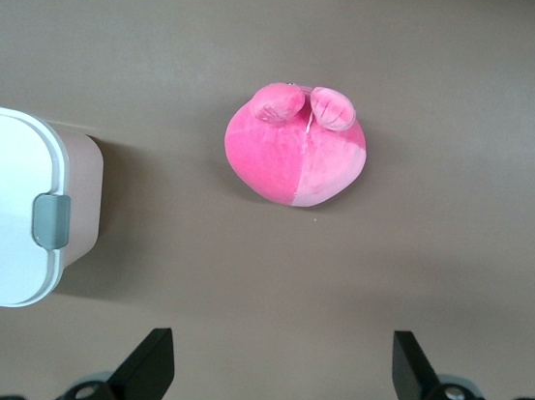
Q1. Pushing the toy over toward the lid: left or right, camera view?
A1. left

Q2. With columns numbered from the left edge, is the column shift that would bring the lid to the centre positive or negative?
A2. positive

Q3. If the photo is trimmed a little at a time from the bottom, which of the toy or the lid gets cut off first?
A3. the lid

